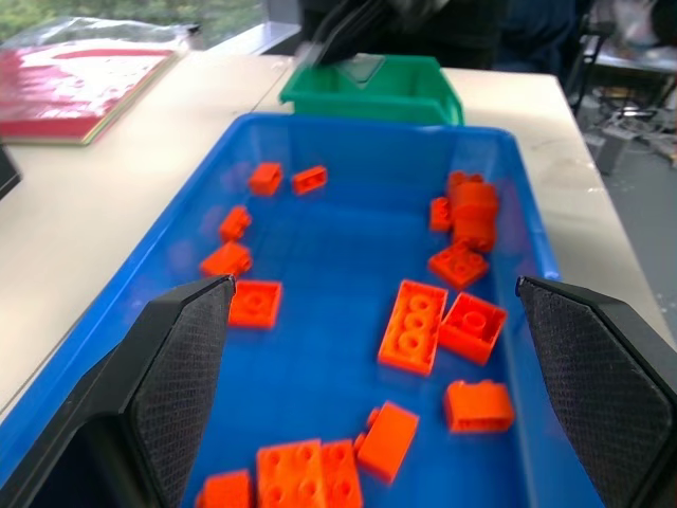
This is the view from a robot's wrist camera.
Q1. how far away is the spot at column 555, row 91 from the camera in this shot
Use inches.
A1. 23.4 in.

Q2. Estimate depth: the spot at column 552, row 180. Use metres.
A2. 0.404 m.

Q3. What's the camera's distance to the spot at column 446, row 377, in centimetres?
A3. 23.5 cm.

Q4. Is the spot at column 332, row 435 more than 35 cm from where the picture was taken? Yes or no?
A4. No.

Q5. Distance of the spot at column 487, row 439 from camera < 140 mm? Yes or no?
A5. No.

